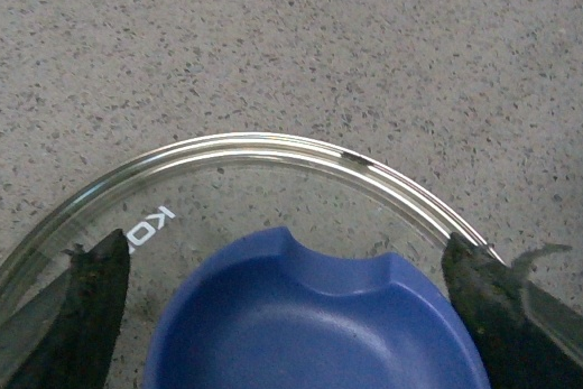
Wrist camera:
Prompt: The blue knob at [321, 337] is the target. How far do I shift sideways and vertically to align? Measure in millimetres.
Response: 4 mm to the right, 0 mm down.

Prompt: what depth is the blue knob at [321, 337] at
Measure in millimetres.
Response: 80 mm.

